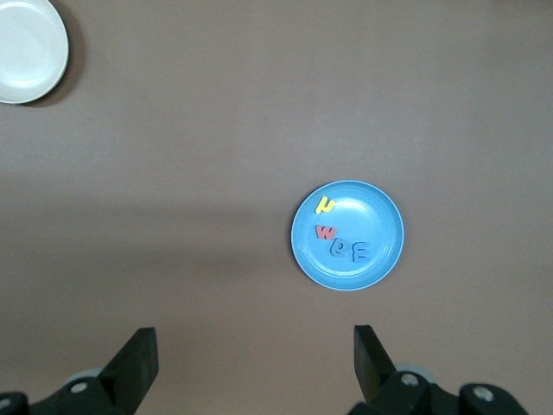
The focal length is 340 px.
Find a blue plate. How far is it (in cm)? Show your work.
Location: (348, 224)
Opposite edges: (291, 235), (403, 235)
Apparent size = 403 - 291 = 112 px
Actual size ≈ 19.9 cm
Distance from the camera = focal length · actual size / apparent size = 340 · 19.9 / 112 = 60.4 cm
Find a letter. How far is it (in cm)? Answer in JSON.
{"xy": [323, 207], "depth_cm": 60.2}
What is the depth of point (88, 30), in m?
0.589
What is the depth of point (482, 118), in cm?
58.9
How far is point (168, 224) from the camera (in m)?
0.617
